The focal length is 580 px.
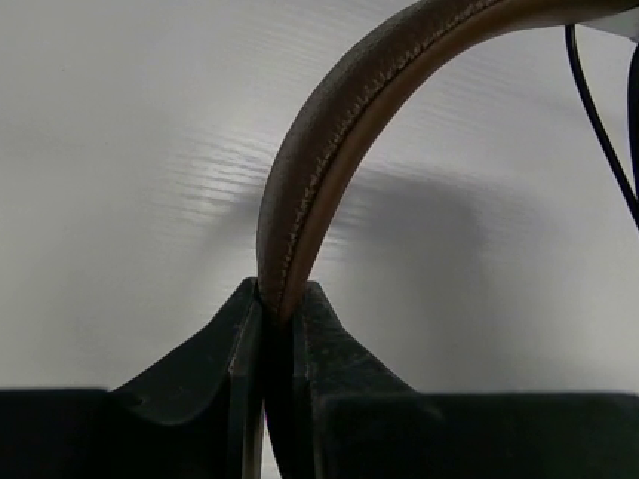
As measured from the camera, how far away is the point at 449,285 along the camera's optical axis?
0.826ft

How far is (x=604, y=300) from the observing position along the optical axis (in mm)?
277

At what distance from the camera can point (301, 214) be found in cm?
11.6

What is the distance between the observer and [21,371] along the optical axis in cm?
19.4

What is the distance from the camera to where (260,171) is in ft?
0.76

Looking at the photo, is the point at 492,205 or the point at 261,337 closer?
the point at 261,337

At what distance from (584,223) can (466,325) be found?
0.274 feet

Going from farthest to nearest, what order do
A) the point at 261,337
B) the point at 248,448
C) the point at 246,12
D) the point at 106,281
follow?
1. the point at 246,12
2. the point at 106,281
3. the point at 261,337
4. the point at 248,448

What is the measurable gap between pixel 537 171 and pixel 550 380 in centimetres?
9.6

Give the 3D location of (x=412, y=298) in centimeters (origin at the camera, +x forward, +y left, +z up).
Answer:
(24.5, -3.9, -2.5)

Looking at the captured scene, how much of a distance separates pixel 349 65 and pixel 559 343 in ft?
0.65

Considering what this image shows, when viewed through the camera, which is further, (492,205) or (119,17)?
(492,205)

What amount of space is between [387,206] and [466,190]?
40mm

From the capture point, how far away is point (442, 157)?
0.855 ft

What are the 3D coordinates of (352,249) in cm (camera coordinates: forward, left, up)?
(24.0, -1.3, -0.4)

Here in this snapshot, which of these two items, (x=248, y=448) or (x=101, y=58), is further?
(x=101, y=58)

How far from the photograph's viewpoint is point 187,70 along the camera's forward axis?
229mm

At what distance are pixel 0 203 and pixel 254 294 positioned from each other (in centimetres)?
12.3

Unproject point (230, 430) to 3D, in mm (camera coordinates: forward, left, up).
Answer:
(70, 11, -23)

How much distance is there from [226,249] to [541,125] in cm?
16.6

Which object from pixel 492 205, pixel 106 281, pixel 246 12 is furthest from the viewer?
pixel 492 205

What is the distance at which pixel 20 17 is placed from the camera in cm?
21.1

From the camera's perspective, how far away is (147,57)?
0.736 ft
